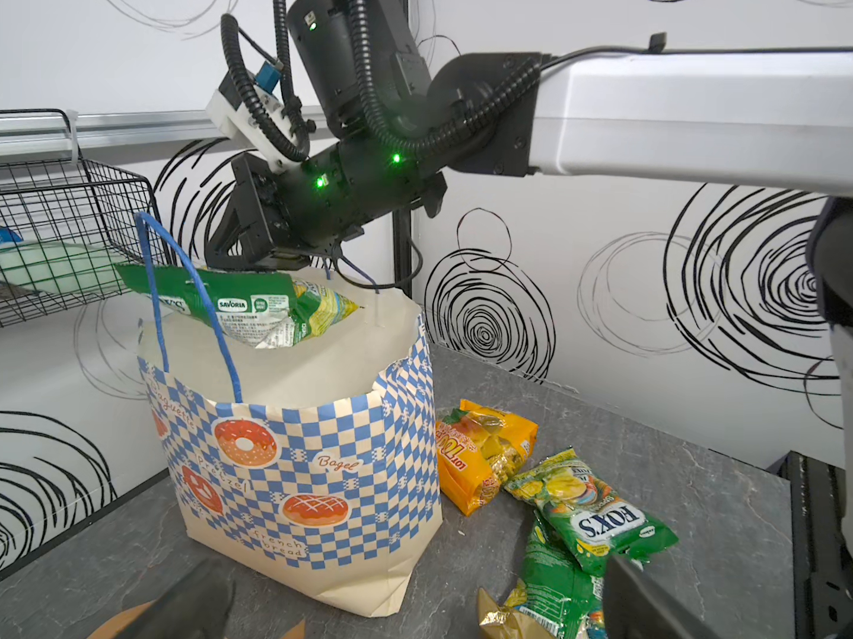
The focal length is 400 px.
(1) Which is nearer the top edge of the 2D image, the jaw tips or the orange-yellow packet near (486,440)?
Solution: The orange-yellow packet near (486,440) is nearer the top of the 2D image than the jaw tips.
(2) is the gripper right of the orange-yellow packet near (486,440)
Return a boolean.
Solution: false
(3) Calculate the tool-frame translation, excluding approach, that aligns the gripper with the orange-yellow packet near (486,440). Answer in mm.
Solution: Move the gripper 96 mm right and 252 mm down.
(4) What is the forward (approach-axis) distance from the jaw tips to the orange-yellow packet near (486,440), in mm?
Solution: About 357 mm along the axis.
